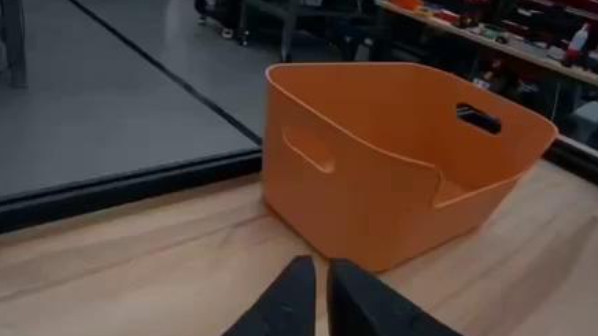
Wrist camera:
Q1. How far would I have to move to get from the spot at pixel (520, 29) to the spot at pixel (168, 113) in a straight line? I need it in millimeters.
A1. ~2613mm.

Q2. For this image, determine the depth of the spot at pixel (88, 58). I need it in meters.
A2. ~3.156m.

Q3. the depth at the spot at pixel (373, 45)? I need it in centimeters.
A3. ~347.2cm.

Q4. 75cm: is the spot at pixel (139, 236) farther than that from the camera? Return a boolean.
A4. False

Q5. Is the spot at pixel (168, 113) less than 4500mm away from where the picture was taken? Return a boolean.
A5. True

